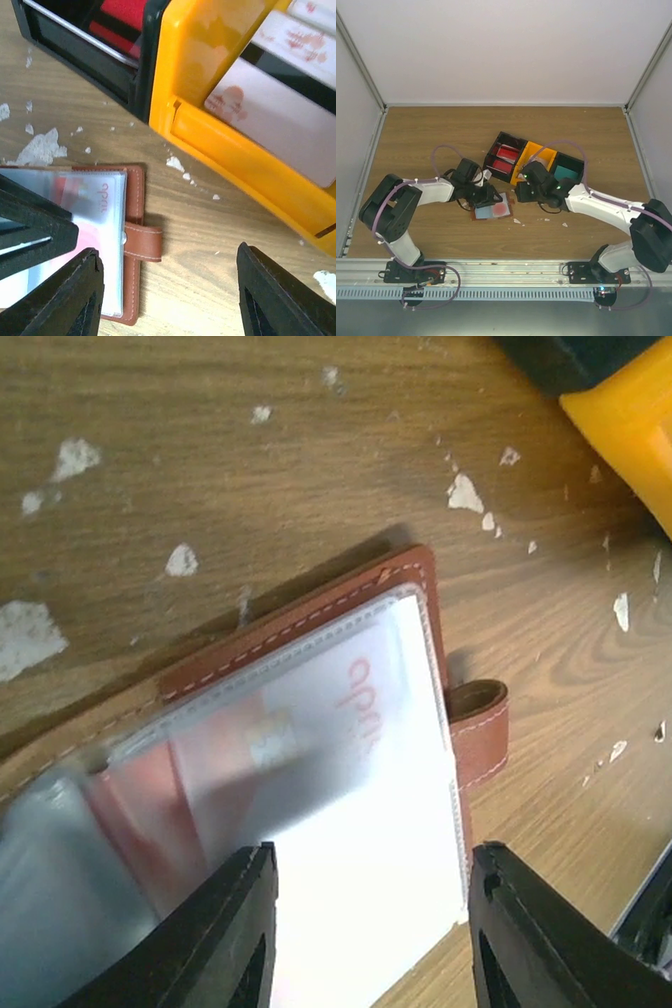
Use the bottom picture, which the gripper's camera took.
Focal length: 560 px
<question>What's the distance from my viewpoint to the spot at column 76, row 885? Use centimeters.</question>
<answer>The depth is 7.3 cm.</answer>
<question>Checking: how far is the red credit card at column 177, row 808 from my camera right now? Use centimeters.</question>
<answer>About 8.2 cm.</answer>
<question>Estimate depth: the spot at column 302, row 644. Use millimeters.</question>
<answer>Close to 90 mm.</answer>
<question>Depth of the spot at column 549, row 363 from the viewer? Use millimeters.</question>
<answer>79 mm or so.</answer>
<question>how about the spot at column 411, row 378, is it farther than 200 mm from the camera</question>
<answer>no</answer>
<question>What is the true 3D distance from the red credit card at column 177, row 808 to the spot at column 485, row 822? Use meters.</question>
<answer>approx 0.111 m</answer>
